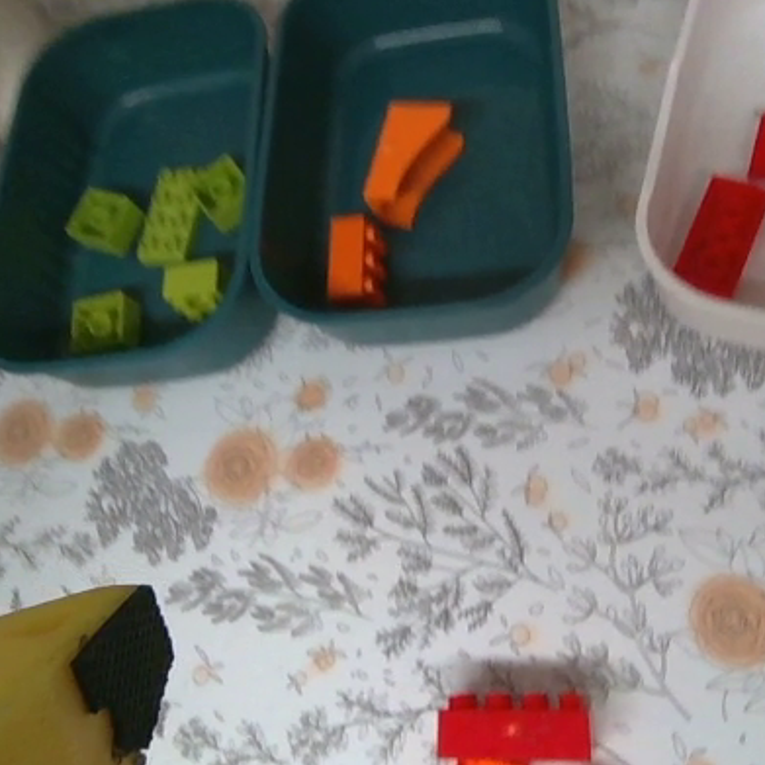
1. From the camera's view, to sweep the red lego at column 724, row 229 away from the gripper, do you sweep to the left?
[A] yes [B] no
B
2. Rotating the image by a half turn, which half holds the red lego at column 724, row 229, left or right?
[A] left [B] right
A
